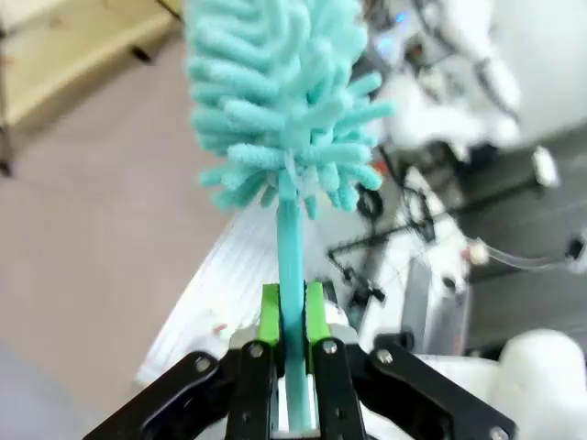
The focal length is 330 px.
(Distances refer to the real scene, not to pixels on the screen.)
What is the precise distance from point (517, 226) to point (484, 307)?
2.831ft

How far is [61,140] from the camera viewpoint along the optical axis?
502 millimetres

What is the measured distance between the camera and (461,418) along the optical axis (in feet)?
0.238

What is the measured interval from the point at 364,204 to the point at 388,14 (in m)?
1.877

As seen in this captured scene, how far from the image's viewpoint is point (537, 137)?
315.0 cm

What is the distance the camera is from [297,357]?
0.440ft

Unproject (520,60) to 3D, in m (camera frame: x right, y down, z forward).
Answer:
(2.386, -1.728, 2.620)

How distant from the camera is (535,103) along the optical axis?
287.0cm

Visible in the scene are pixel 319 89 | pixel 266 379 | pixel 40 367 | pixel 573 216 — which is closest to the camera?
pixel 266 379

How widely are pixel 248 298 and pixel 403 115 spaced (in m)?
0.668

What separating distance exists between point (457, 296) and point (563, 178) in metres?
2.718

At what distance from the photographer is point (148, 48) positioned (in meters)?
0.665

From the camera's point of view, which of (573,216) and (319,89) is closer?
(319,89)

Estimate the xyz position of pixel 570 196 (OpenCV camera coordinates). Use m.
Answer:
(2.656, -0.271, 2.393)

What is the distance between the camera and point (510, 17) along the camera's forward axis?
2.328 meters

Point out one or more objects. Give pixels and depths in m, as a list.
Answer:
- teal duster (275, 102): 0.117 m

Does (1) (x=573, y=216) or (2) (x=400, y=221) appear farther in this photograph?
(1) (x=573, y=216)

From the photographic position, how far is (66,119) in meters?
0.514
